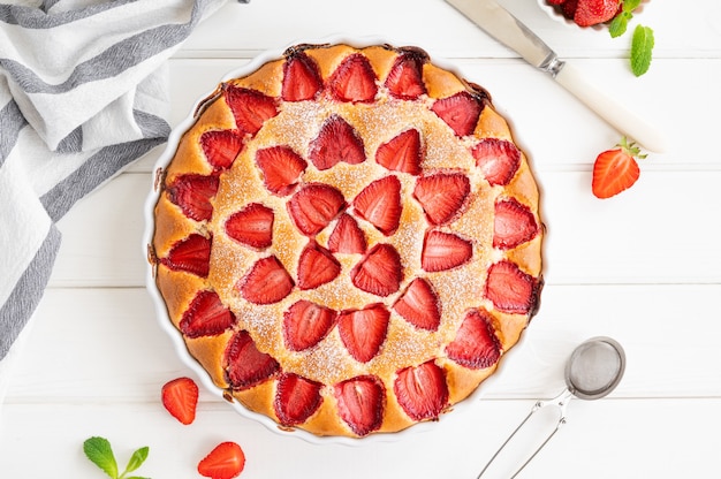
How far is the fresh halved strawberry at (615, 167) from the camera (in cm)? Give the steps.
Endpoints: (592, 193), (647, 154)
Physical size: about 4.9 cm
Apparent size = sqrt((647 - 592)^2 + (193 - 154)^2) = 67 px
Focal length: about 1340 px
Depth = focal length * physical size / apparent size = 1340 * 4.9 / 67 = 98.0 cm
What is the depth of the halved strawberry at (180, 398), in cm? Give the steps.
Endpoints: (184, 376), (184, 425)
Physical size: about 3.5 cm
Apparent size = 425 - 376 = 49 px
Depth = focal length * physical size / apparent size = 1340 * 3.5 / 49 = 95.7 cm
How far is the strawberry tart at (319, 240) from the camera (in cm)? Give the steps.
Endpoints: (145, 240), (545, 240)
Physical size: about 27.0 cm
Apparent size = 545 - 145 = 400 px
Depth = focal length * physical size / apparent size = 1340 * 27.0 / 400 = 90.5 cm
